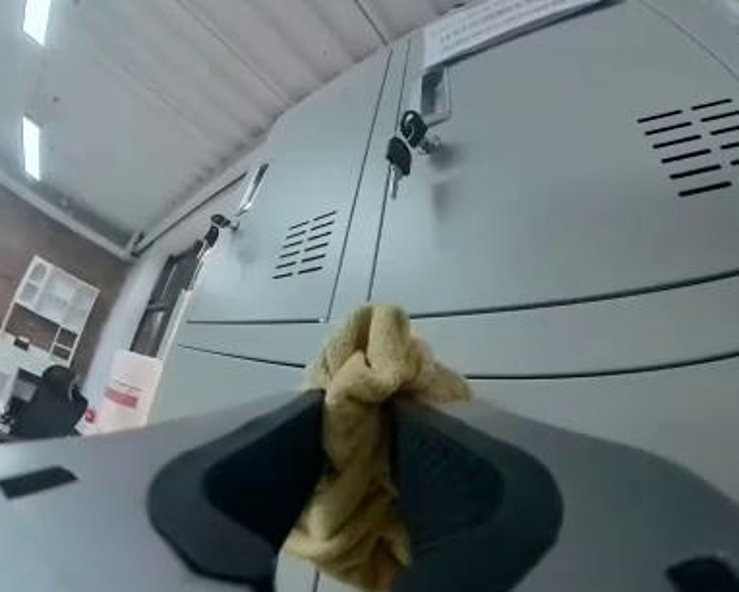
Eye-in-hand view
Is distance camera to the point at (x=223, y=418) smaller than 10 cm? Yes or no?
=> yes
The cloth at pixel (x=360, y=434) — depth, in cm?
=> 10.6
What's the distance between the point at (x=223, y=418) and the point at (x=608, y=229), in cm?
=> 17.2
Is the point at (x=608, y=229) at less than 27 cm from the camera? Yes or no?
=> yes
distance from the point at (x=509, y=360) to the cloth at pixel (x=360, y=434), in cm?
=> 7.1
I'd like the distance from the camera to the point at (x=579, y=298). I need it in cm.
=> 11.4
